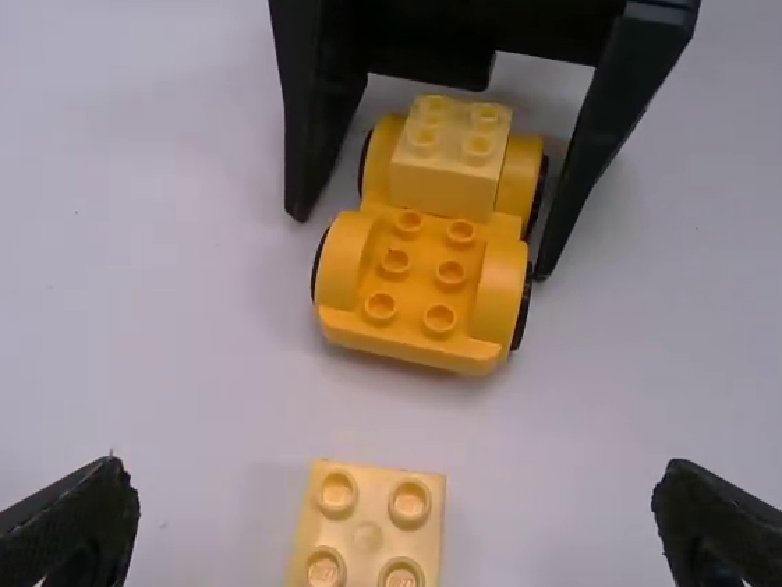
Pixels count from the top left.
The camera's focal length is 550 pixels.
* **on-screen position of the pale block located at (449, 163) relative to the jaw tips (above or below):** above
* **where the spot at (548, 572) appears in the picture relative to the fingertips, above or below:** below
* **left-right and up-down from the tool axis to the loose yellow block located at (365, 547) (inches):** left by 0.2 / down by 1.0
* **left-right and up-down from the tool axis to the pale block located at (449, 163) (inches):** right by 0.7 / up by 1.4
